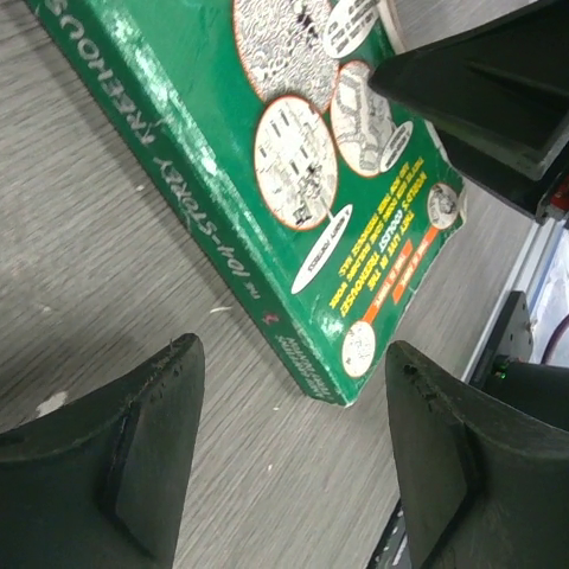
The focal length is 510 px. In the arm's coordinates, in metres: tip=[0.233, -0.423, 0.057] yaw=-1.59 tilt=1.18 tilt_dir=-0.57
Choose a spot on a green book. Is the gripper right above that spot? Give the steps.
Green book: at (302, 174)
Where the gripper would land: (197, 342)
Offset right in the image ≈ 0.023 m
Offset up in the image ≈ 0.057 m
Image right, in the arm's axes = (cos(yaw), sin(yaw)) = (cos(-1.59), sin(-1.59)) = (-0.019, -1.000)
Image up, in the arm's axes = (-sin(yaw), cos(yaw)) = (1.000, -0.019)
Move = offset right × image right + offset up × image up = 0.023 × (-0.019, -1.000) + 0.057 × (1.000, -0.019) = (0.057, -0.024) m
Target = tip + move = (0.233, -0.423) + (0.057, -0.024) = (0.290, -0.447) m
Length of the move = √(0.057² + (-0.024)²) = 0.062 m
Lined up (within 0.02 m)? 0.062 ≥ 0.02, so no
